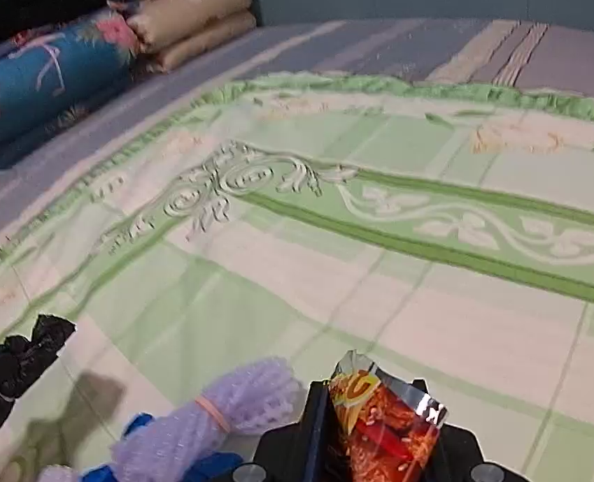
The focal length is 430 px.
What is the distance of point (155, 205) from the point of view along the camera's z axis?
546 mm

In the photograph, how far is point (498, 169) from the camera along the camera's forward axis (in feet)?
1.29

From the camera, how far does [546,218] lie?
317 mm

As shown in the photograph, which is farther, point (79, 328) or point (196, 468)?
point (79, 328)

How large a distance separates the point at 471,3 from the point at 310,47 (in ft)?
1.93

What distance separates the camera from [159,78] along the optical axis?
1459 mm

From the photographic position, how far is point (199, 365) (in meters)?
0.32

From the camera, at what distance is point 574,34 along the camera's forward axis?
976mm

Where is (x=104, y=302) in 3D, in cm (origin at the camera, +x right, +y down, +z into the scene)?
(-20.4, 5.8, 41.6)

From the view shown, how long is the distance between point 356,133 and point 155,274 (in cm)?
30.5

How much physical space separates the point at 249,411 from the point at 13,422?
261mm

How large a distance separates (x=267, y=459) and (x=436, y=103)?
56.7 centimetres

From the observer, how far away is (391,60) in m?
0.96

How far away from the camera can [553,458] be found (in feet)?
0.58

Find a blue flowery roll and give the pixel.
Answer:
(47,74)

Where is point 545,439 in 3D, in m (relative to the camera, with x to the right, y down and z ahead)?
(0.133, 0.107, 0.187)

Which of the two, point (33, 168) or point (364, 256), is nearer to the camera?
point (364, 256)

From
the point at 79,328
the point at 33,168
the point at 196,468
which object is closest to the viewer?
the point at 196,468
